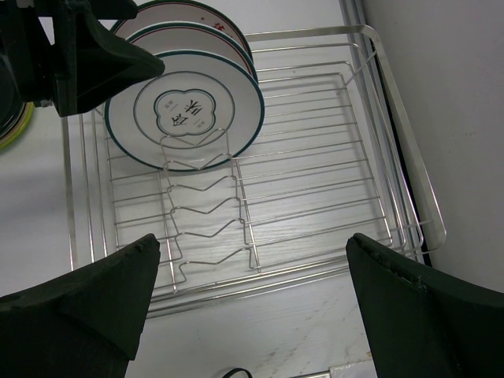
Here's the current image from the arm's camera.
For the fingertips to be even with the dish rack near (260,224), the arm must advance 17.3 centimetres.
To bring the tool in line with the plate near (203,105), nudge it left.
From the lens, the plate near (203,105) is about 35.8 centimetres away.
Laterally, the dish rack near (260,224) lies away from the gripper tips by 1.0 centimetres to the right.
